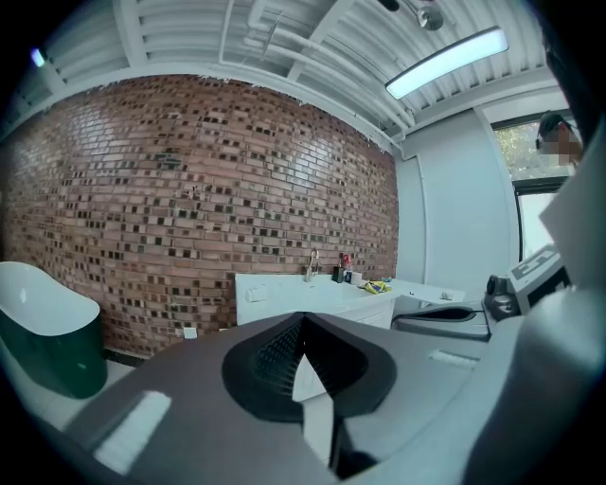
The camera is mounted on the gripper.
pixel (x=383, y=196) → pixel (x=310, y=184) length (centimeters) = 104
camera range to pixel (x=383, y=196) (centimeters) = 159
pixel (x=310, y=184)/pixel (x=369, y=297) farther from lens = pixel (x=310, y=184)
